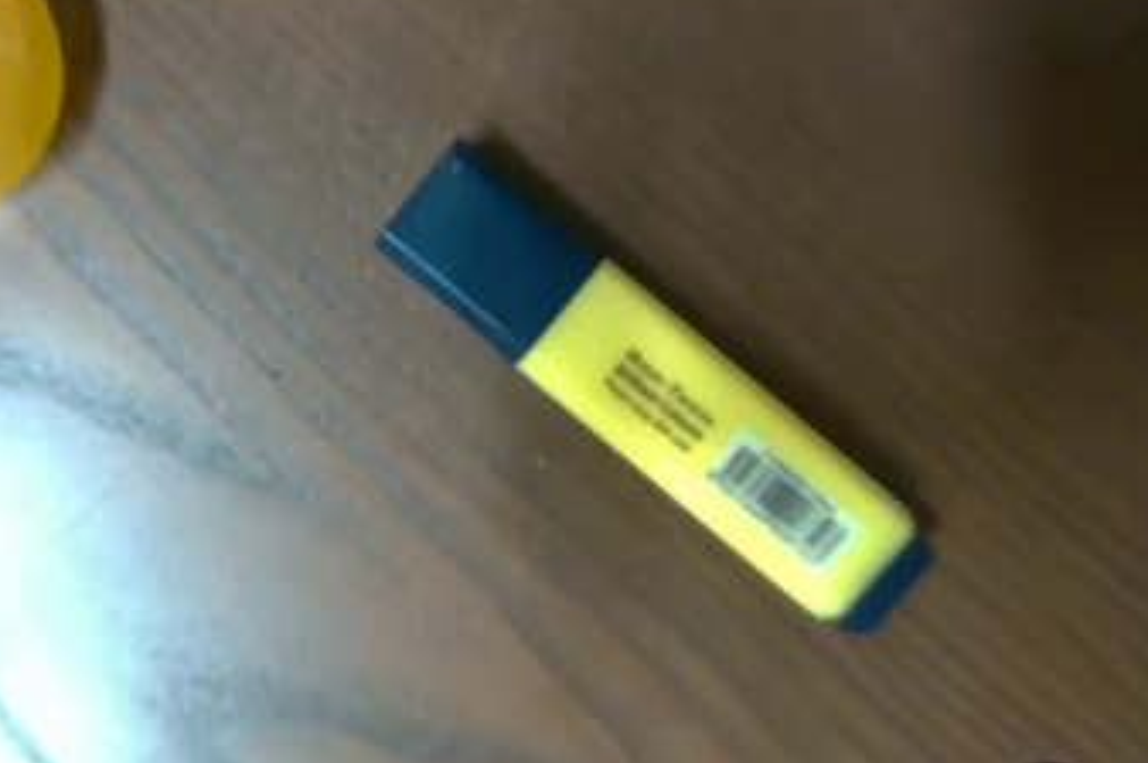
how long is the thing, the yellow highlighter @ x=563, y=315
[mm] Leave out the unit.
113
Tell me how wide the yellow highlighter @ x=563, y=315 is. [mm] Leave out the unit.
24
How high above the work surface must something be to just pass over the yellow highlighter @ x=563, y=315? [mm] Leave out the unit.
16
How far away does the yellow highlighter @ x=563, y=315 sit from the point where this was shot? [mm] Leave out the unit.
193
